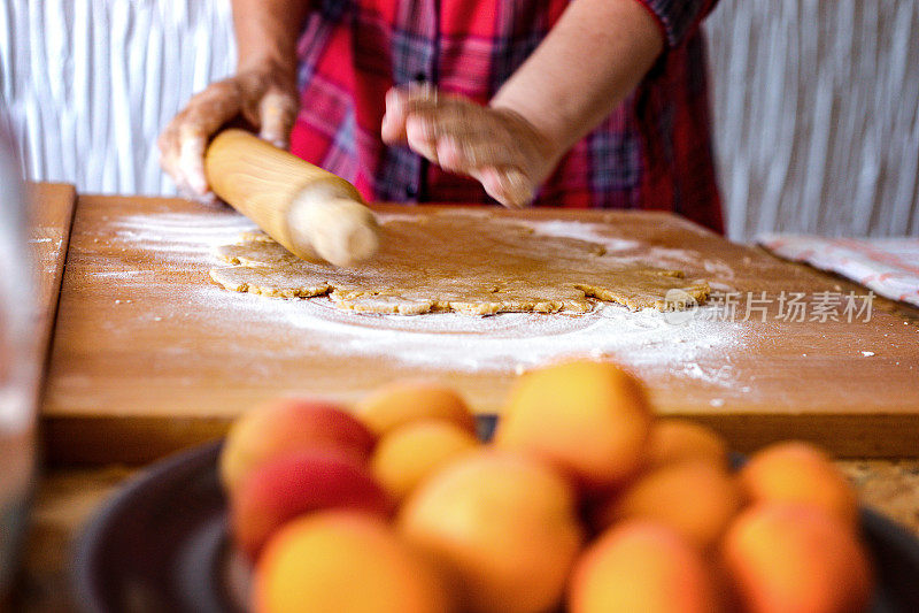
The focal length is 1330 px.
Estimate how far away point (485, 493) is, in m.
0.493
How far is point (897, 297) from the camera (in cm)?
95.0
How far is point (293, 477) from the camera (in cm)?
50.1
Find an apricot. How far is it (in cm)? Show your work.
Location: (300, 493)
Edge pixels: (230, 512), (370, 475)
Apparent span = √((370 − 230)² + (512 − 475)²) = 145 px
Physical span ≈ 5.5 cm
Distance = focal length × physical span / apparent span = 1330 × 5.5 / 145 = 50.4 cm
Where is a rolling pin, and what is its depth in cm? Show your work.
Location: (292, 198)
Edge pixels: (209, 147), (375, 251)
Apparent span = √((375 − 209)² + (251 − 147)²) = 196 px
Physical span ≈ 13.0 cm
Distance = focal length × physical span / apparent span = 1330 × 13.0 / 196 = 88.2 cm
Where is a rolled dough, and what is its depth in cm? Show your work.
Location: (458, 269)
Edge pixels: (214, 269), (707, 283)
Apparent span = √((707 − 214)² + (283 − 269)²) = 493 px
Physical span ≈ 33.9 cm
Distance = focal length × physical span / apparent span = 1330 × 33.9 / 493 = 91.5 cm
